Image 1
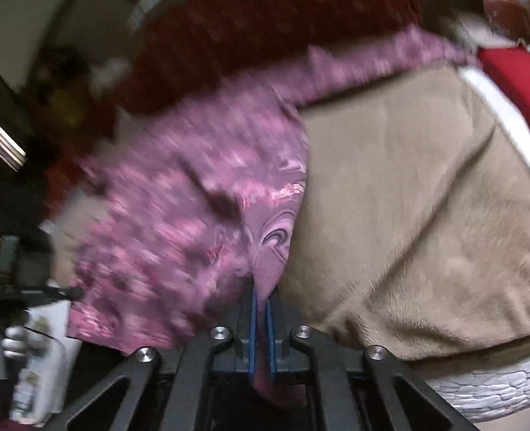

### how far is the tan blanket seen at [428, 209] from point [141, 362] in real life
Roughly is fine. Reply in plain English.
It's about 201 mm.

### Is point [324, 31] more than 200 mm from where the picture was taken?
Yes.

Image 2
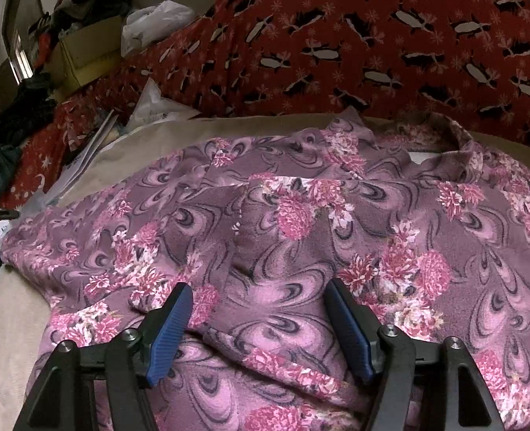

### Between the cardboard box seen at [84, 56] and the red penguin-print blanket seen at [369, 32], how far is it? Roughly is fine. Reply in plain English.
Roughly 780 mm.

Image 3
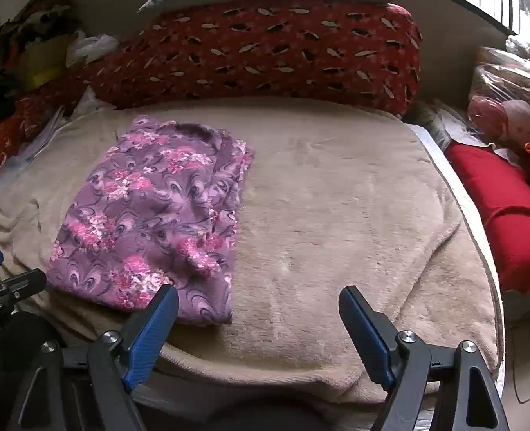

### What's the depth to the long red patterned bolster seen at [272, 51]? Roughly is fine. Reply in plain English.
About 495 mm from the camera.

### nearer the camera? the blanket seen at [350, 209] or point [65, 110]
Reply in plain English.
The blanket seen at [350, 209] sits closer.

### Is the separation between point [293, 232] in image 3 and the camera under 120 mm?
No.

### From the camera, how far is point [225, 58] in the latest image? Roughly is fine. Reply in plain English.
The depth is 520 mm.

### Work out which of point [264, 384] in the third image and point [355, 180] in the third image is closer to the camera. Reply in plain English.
Point [264, 384] in the third image, by the look of it.

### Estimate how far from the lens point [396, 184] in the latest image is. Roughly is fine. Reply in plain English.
About 300 mm from the camera.

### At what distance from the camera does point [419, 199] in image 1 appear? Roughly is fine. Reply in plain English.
It's 165 mm away.

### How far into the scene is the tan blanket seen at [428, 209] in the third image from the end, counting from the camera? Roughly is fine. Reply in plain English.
157 mm from the camera.

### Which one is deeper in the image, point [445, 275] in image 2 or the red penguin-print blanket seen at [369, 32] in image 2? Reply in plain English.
The red penguin-print blanket seen at [369, 32] in image 2 is further away.

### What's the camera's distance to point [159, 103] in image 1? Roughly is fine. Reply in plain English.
722 mm from the camera.

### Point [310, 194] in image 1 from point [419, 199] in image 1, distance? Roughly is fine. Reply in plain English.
99 mm

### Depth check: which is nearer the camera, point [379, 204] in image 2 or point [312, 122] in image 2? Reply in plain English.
It looks like point [379, 204] in image 2 is nearer.

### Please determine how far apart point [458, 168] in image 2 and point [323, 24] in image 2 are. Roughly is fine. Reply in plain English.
My estimate is 248 mm.

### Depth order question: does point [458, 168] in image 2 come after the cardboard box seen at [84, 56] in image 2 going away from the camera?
No.

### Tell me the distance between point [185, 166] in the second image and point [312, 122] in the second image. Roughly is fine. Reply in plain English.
Looks like 152 mm.

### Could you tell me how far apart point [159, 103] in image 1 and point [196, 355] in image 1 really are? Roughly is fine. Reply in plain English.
Around 863 mm.

